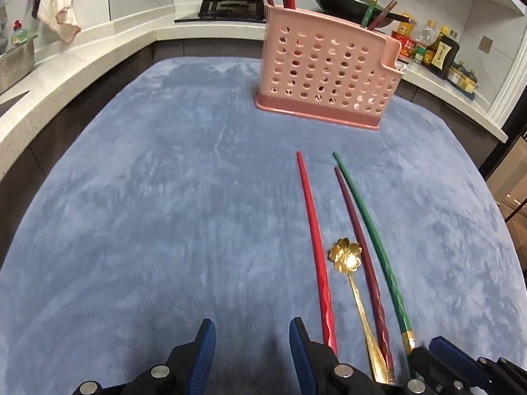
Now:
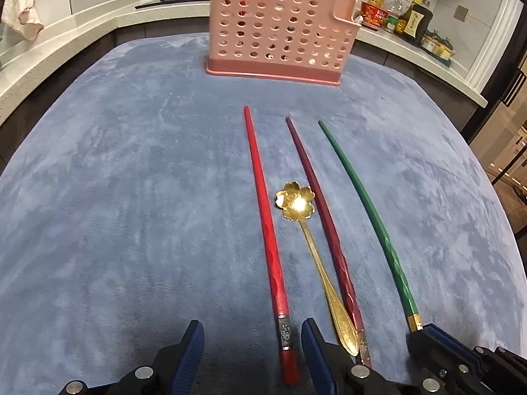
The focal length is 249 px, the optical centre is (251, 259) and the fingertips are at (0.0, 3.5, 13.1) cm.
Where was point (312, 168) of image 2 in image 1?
[359, 222]
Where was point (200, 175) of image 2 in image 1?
[261, 222]
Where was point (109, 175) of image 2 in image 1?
[170, 210]
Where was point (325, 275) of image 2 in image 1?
[366, 322]
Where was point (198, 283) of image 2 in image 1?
[262, 326]
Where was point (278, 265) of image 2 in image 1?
[330, 314]
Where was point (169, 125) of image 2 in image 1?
[227, 164]
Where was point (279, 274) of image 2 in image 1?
[331, 321]
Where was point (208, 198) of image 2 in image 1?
[270, 246]
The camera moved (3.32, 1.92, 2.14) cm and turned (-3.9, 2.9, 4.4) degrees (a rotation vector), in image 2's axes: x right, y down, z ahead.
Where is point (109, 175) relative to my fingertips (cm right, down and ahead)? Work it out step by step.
Same point in image 1: (170, 210)
Lens distortion: too large to triangulate
Depth by eye ≈ 16.8 cm
Right of the camera ≈ -11.4 cm
Down from the camera ≈ -6.7 cm
Offset = (right, down, depth) - fingertips = (-11.4, -6.7, 16.8) - (0.0, 3.5, 13.1) = (-11.4, -10.2, 3.7) cm
Between the fingers? no
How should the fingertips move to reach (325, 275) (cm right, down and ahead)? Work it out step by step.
Same point in image 1: (366, 322)
Lens distortion: too large to triangulate
Depth by eye ≈ 15.3 cm
Right of the camera ≈ 4.7 cm
Down from the camera ≈ 1.0 cm
Offset = (right, down, depth) - fingertips = (4.7, 1.0, 15.3) - (0.0, 3.5, 13.1) = (4.7, -2.5, 2.2) cm
Between the fingers? no
